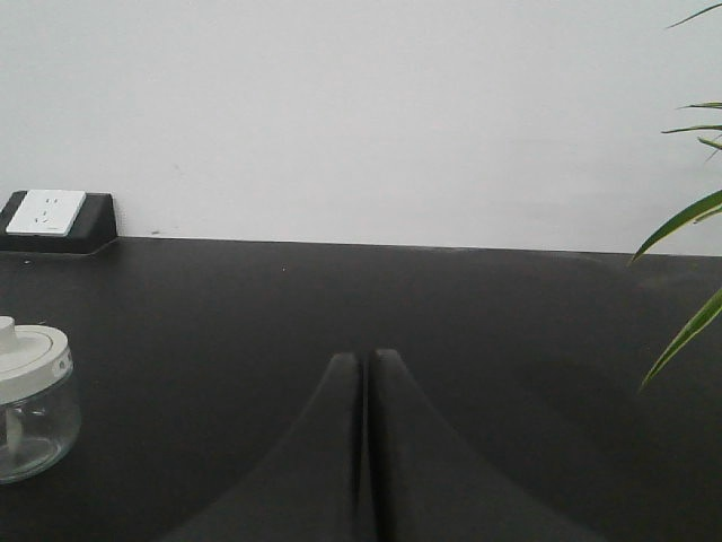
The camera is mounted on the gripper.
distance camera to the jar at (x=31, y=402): 351 mm
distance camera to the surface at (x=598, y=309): 665 mm
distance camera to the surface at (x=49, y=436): 366 mm
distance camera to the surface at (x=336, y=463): 78 mm
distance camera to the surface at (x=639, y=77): 790 mm
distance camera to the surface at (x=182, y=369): 510 mm
